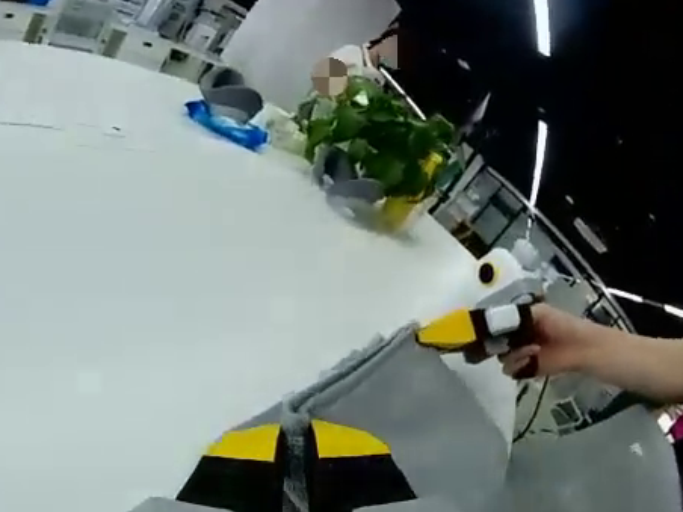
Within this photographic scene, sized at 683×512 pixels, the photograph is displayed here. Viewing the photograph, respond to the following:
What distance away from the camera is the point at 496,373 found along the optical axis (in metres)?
0.47

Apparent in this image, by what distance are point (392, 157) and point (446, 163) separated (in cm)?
18.5

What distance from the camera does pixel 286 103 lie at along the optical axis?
3087 millimetres

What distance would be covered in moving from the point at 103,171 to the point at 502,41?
378.3 centimetres

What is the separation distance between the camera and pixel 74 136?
241mm

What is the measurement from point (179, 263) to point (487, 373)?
1.486ft

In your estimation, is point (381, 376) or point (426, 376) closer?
point (381, 376)

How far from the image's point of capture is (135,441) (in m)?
0.10

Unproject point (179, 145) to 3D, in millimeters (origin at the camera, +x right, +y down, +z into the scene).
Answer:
(-223, -160, 389)

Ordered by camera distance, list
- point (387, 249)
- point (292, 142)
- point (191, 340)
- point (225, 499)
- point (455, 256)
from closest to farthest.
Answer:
point (225, 499), point (191, 340), point (387, 249), point (292, 142), point (455, 256)

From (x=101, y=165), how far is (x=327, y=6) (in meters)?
3.39

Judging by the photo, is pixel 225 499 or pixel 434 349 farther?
pixel 434 349

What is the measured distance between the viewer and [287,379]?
0.20 m

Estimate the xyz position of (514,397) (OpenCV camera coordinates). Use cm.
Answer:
(30.1, 23.0, 44.6)

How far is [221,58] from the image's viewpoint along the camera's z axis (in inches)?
114.38

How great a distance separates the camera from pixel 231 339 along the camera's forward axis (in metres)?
0.19

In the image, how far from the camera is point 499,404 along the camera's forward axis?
38.6cm

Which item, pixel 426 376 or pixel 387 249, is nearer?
pixel 426 376

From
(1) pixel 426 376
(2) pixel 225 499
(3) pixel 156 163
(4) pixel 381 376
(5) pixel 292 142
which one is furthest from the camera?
(5) pixel 292 142

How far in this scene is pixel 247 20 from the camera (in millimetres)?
2892

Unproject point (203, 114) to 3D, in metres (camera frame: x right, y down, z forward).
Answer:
(-0.251, -0.273, 0.520)

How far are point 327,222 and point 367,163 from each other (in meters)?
0.21

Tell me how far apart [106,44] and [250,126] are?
2.28 meters
